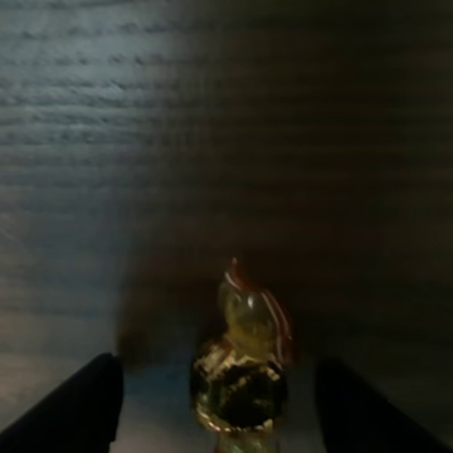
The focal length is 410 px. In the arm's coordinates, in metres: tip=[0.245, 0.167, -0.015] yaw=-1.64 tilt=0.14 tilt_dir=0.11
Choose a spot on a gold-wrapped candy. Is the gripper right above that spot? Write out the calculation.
Gold-wrapped candy: at (246, 346)
Where the gripper would land: (225, 356)
Offset right in the picture ≈ 0.005 m
Offset up in the picture ≈ 0.012 m
Picture right, in the arm's axes = (cos(yaw), sin(yaw)) = (cos(-1.64), sin(-1.64)) = (-0.069, -0.998)
Picture up, in the arm's axes = (-sin(yaw), cos(yaw)) = (0.998, -0.069)
Move = offset right · picture right + offset up · picture up = 0.005 · (-0.069, -0.998) + 0.012 · (0.998, -0.069) = (0.012, -0.006) m
New position = tip + move = (0.245, 0.167) + (0.012, -0.006) = (0.257, 0.161) m
Length of the move = √(0.012² + (-0.006)²) = 0.013 m
Lined up (within 0.02 m)? 0.013 < 0.02, so yes
